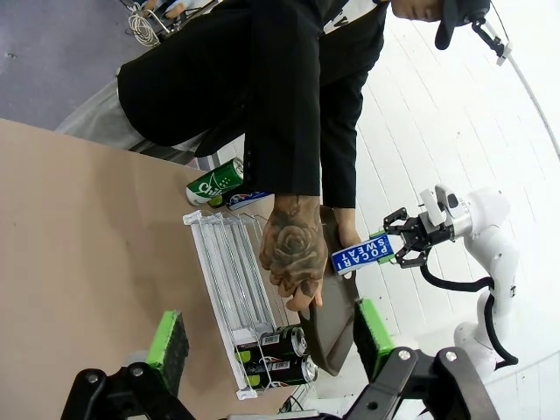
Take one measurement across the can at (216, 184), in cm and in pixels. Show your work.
Actual size ≈ 4.7 cm
Opposite edges: (210, 171), (221, 193)
Size in pixels = √((221 − 210)² + (193 − 171)²) = 25 px
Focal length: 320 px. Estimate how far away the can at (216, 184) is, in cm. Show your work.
Depth = focal length × actual size / size in pixels = 320 × 4.7 / 25 = 60.2 cm
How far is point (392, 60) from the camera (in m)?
2.07
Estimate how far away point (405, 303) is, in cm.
192.6
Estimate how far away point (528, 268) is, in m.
1.61
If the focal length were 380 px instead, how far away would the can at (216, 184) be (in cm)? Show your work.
Depth = focal length × actual size / size in pixels = 380 × 4.7 / 25 = 71.4 cm
